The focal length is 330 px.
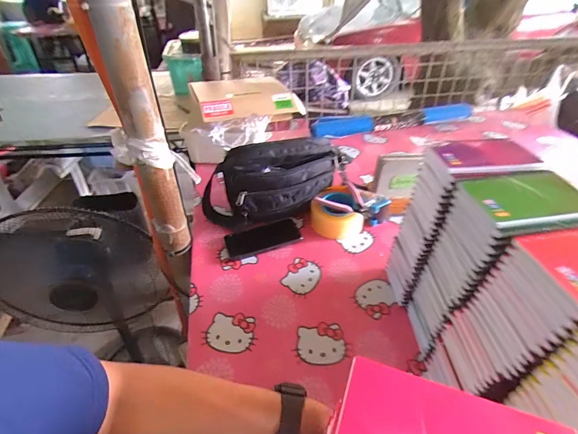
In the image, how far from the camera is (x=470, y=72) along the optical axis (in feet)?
3.978

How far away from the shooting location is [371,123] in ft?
3.669

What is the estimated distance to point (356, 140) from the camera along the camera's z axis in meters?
1.109

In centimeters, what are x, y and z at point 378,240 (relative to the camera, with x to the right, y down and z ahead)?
(19.6, 5.2, 73.4)

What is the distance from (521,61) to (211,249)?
1300 millimetres

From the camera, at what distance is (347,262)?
68.8cm

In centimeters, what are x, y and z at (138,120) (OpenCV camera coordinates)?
(-23.7, -15.2, 52.8)

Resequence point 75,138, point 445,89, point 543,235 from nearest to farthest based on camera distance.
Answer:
point 543,235, point 445,89, point 75,138

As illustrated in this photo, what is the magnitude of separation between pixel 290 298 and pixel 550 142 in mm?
1059

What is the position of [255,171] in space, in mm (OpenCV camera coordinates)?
(-68, -92, 685)

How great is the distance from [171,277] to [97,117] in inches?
45.22

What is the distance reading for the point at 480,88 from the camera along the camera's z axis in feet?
4.154

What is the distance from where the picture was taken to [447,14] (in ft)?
7.568

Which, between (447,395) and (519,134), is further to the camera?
(519,134)

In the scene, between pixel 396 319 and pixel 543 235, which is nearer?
pixel 543 235

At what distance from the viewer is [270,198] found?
0.713 meters

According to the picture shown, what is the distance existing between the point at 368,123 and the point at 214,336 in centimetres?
85.1

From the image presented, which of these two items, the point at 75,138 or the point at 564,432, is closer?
the point at 564,432

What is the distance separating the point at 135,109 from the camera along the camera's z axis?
1.688 feet

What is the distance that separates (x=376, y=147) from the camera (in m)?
1.109

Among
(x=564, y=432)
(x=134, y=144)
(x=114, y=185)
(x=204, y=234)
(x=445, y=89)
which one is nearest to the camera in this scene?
(x=564, y=432)

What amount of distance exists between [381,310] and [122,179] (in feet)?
5.832

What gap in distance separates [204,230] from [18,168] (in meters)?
1.902
